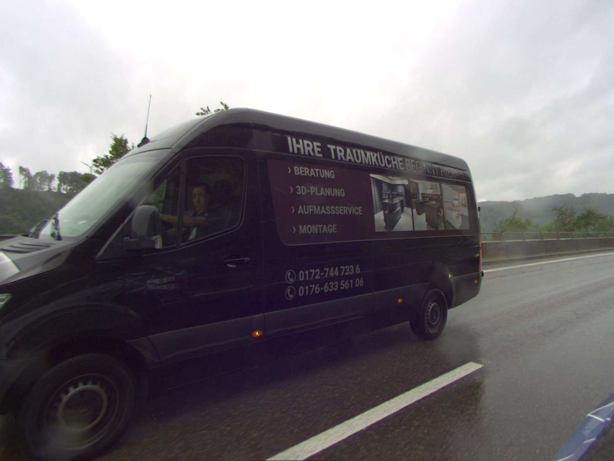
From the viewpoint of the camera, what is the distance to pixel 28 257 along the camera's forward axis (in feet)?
8.88

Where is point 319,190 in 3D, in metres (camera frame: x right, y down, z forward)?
(0.13, -0.39, 3.83)

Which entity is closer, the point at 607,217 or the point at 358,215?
the point at 358,215

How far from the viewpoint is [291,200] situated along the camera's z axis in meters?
3.65

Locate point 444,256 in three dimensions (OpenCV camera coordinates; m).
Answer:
(1.89, 0.35, 5.31)

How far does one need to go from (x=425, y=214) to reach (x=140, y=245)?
3.69 m

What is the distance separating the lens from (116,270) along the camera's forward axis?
99.7 inches

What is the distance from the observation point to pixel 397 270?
4429 mm

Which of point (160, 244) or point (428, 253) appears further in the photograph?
point (428, 253)

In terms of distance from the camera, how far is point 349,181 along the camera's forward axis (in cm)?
414

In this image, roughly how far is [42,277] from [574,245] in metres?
28.2

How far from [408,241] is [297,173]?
5.92ft

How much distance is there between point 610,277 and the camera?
38.8 ft

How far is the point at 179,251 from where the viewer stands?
2.76m

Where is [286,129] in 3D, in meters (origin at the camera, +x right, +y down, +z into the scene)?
(-0.19, -0.91, 3.55)

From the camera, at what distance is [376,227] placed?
14.4ft

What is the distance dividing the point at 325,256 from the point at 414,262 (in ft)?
4.83

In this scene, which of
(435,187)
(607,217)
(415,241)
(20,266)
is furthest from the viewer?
(607,217)

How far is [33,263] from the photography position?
2530mm

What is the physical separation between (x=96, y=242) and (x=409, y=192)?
3624 millimetres

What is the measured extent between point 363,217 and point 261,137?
1.53m

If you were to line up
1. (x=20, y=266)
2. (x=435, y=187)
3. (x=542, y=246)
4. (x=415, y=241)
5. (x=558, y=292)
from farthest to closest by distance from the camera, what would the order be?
(x=542, y=246) > (x=558, y=292) > (x=435, y=187) > (x=415, y=241) > (x=20, y=266)
